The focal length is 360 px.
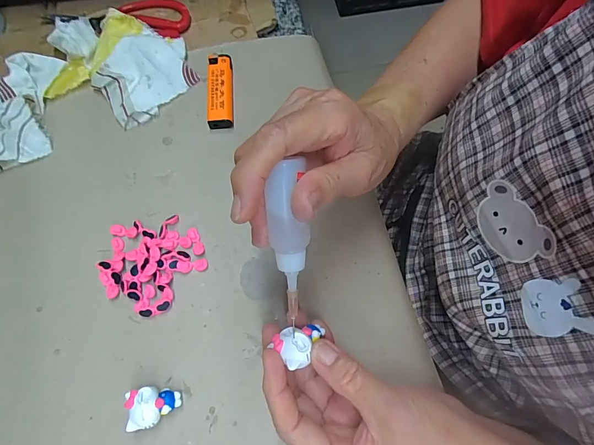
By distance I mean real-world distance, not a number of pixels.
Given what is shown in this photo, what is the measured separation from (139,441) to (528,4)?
399 mm

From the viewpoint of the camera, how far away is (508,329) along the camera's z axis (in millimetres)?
213

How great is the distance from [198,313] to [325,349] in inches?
4.61

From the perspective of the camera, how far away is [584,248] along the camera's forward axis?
6.87 inches

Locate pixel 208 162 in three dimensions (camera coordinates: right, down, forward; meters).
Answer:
(-0.082, -0.055, 0.333)

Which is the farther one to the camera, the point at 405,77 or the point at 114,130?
the point at 114,130

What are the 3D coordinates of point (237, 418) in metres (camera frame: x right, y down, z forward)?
(-0.042, 0.139, 0.254)

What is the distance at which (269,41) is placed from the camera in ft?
1.272

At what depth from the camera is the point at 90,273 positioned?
29.7 centimetres

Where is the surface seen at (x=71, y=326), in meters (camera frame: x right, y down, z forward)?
(-0.176, 0.082, 0.282)

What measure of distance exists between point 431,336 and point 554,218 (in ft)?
0.598

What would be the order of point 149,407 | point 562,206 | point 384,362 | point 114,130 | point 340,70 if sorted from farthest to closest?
1. point 340,70
2. point 114,130
3. point 384,362
4. point 149,407
5. point 562,206

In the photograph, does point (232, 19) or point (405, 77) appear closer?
point (405, 77)

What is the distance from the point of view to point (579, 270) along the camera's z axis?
0.182m

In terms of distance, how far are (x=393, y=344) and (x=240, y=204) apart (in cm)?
17.8

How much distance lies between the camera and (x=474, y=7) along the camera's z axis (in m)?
0.316

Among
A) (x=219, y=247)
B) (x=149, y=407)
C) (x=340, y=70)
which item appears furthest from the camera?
(x=340, y=70)

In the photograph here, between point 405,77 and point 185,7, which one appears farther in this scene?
point 185,7

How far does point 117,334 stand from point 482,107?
311mm

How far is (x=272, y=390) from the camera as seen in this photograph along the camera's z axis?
20.4cm

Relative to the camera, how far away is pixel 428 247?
33.3cm

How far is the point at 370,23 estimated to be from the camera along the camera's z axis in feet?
5.101

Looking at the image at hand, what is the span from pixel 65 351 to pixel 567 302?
13.29 inches
